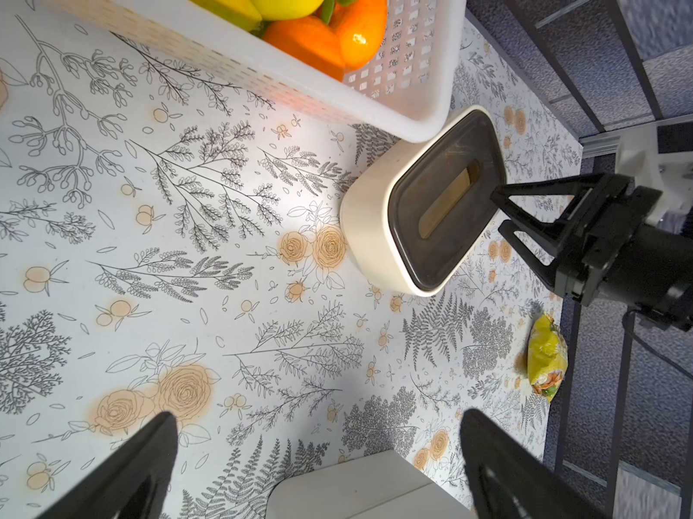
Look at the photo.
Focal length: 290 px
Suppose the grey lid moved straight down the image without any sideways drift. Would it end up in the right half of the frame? yes
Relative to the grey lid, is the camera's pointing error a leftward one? yes
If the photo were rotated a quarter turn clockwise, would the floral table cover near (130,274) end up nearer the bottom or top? top
